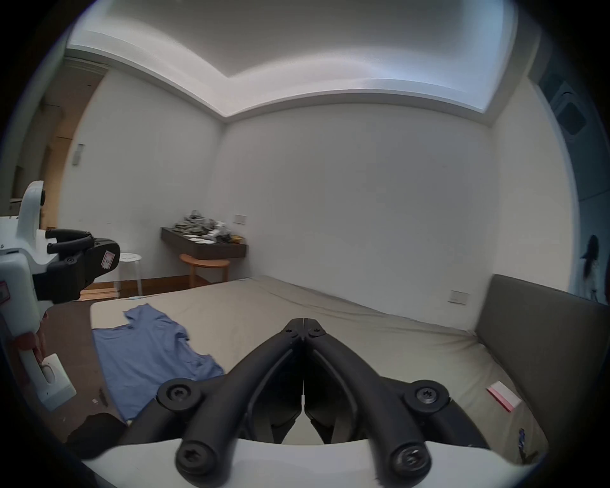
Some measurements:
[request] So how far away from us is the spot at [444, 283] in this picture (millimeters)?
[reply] 1088 mm
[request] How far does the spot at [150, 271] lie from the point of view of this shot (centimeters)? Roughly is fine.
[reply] 164 cm
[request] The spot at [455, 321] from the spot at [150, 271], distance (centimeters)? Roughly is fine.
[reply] 315 cm
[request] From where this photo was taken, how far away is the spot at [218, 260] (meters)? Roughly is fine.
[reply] 1.49 m
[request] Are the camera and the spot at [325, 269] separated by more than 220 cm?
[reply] No
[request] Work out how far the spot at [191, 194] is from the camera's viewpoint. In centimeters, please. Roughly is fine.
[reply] 200 cm
